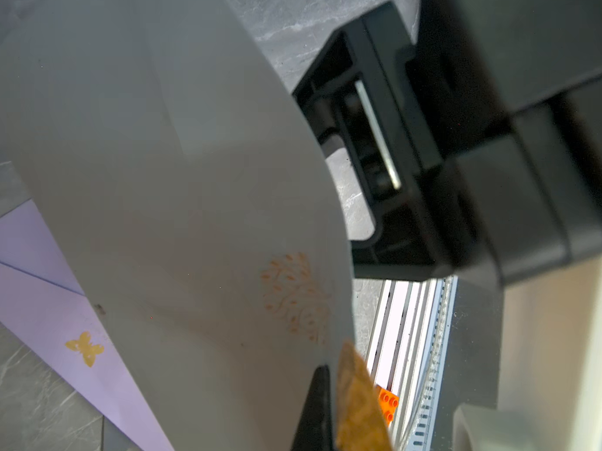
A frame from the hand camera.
camera to the gold butterfly near (86, 348) distance pls
(in millimeters) Answer in a sentence. -> I'd say 259 mm.
whats closer to the camera the spot at pixel (310, 30) or the spot at pixel (136, 397)
Tell me briefly. -> Should be the spot at pixel (136, 397).
Depth of the spot at pixel (376, 368) from the viewer? (in millimeters) Tell me briefly. -> Looks like 365 mm.
Is the spot at pixel (385, 224) nearer than 30 mm to the camera or not? Write 1 for yes and 0 for no. -> 0
Which is closer to the camera if you compare the spot at pixel (457, 357) and the spot at pixel (74, 355)? Answer in a sentence. -> It's the spot at pixel (74, 355).
How far away does the spot at pixel (418, 312) sit from the point where this was shot? (in millimeters) Answer in a sentence. -> It's about 393 mm away.
